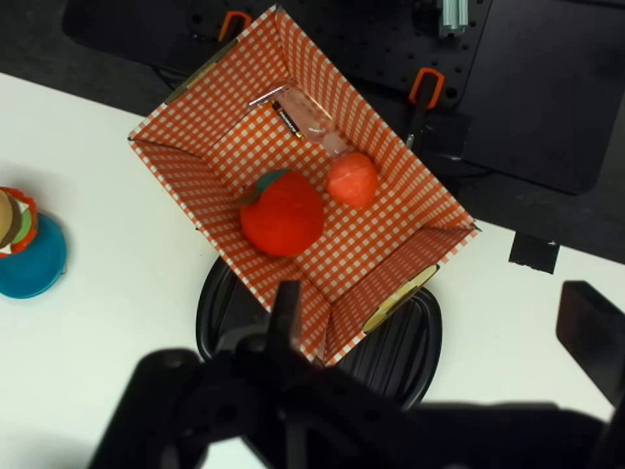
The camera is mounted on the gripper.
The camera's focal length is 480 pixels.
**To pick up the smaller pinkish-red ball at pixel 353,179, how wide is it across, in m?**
0.049 metres.

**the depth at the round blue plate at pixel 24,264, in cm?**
54.0 centimetres.

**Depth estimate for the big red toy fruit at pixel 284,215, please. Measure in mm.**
429 millimetres.

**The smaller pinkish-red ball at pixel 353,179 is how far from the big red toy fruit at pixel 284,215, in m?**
0.074 metres.

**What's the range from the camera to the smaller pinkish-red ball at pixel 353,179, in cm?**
44.8 centimetres.

